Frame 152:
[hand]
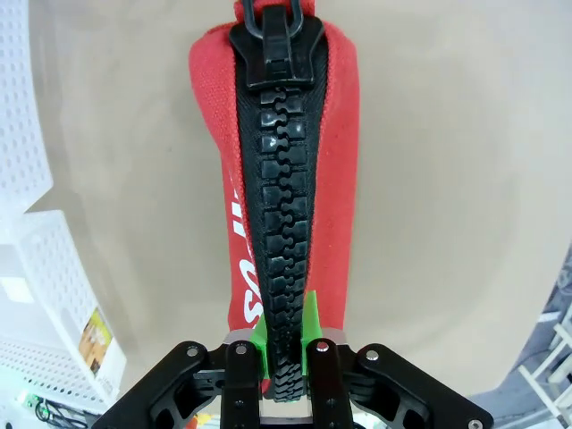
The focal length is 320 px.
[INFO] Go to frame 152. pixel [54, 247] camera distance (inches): 9
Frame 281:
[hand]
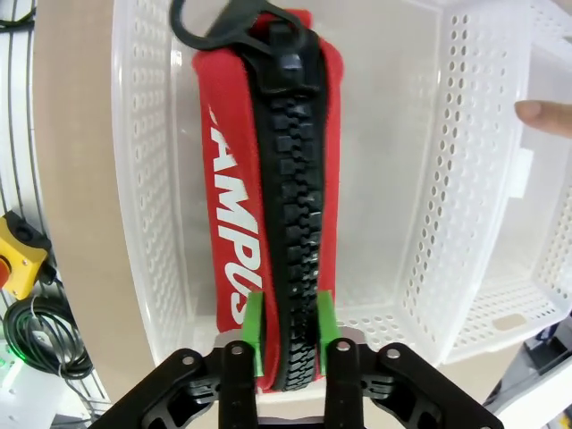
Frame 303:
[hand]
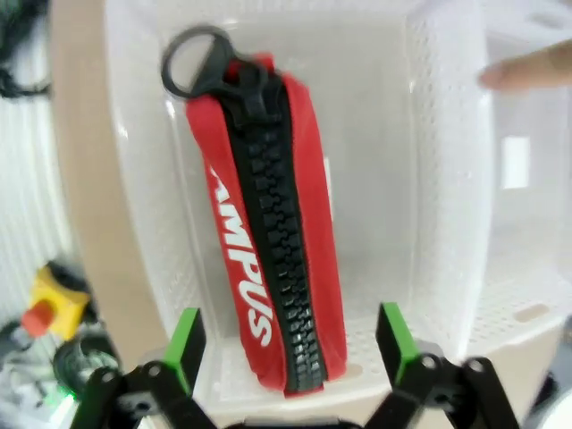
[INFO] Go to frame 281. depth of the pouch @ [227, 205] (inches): 6
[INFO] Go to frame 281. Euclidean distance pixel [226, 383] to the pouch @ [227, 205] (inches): 3
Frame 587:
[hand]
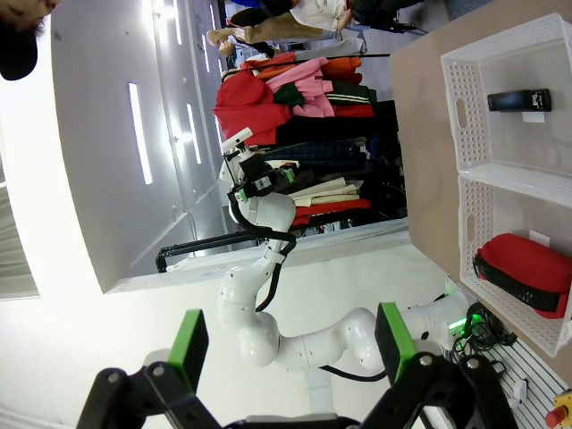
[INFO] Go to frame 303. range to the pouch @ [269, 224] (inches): 6
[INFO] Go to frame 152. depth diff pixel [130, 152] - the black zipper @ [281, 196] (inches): 5
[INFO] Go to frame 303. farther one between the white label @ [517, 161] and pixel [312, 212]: white label @ [517, 161]
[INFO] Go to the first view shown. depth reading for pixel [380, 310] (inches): 11
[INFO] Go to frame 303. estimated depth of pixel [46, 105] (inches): 12
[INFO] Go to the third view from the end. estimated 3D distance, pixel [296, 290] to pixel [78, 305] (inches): 9
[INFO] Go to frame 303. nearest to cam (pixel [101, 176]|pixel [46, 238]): pixel [101, 176]
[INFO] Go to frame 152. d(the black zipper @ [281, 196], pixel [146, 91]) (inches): 6
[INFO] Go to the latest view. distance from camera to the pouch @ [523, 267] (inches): 15
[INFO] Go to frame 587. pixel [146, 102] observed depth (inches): 123
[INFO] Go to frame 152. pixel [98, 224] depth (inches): 10
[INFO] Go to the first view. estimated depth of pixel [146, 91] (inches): 8
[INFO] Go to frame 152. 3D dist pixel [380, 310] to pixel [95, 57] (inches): 12
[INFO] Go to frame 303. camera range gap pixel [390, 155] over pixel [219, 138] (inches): 4
